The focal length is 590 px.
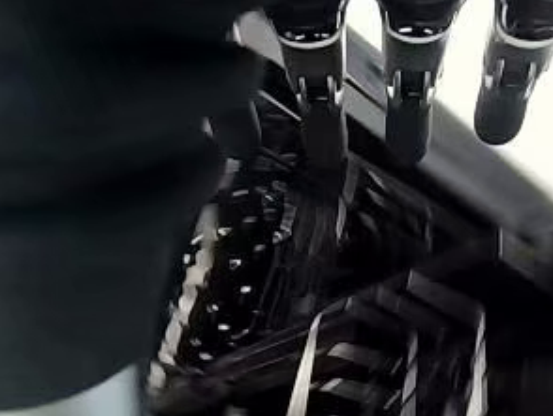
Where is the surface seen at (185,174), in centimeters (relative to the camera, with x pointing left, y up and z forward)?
(1.1, 0.4, 7.4)

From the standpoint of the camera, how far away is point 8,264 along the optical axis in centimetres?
6.9

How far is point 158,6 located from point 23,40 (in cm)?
1.2

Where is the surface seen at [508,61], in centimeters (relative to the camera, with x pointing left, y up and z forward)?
(-6.0, 3.8, 14.9)

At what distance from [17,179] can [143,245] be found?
0.017m

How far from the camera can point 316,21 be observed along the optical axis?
0.426ft

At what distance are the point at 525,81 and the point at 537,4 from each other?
0.044 meters

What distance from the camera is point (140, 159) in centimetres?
6.8

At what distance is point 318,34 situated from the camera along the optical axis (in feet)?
0.462

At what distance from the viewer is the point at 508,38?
0.459 feet

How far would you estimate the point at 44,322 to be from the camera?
7.7cm

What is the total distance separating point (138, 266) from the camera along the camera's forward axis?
0.079 m

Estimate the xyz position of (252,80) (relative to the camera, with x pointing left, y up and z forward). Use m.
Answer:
(0.003, 0.015, 0.074)

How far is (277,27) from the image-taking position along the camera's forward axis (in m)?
0.132

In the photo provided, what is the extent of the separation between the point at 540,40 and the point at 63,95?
0.382ft

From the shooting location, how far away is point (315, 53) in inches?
5.86

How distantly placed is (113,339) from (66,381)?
2.0 cm

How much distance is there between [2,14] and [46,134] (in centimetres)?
1.1
